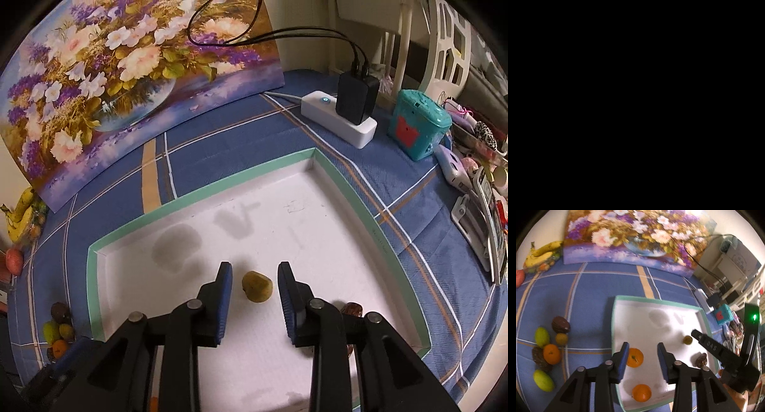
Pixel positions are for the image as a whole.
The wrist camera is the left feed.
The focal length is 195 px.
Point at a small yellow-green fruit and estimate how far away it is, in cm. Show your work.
Location: (257, 286)
Edge pixels: (242, 280), (272, 295)
Span in the image = √((272 - 242)² + (295 - 280)²) = 34 px
Actual span ≈ 2.6 cm
Depth = focal length · actual span / span in the image = 195 · 2.6 / 34 = 14.9 cm
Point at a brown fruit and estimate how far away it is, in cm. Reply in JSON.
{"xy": [351, 308], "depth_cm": 12.5}
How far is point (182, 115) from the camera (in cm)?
29.5
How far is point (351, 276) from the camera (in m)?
0.152
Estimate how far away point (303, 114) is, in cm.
26.8
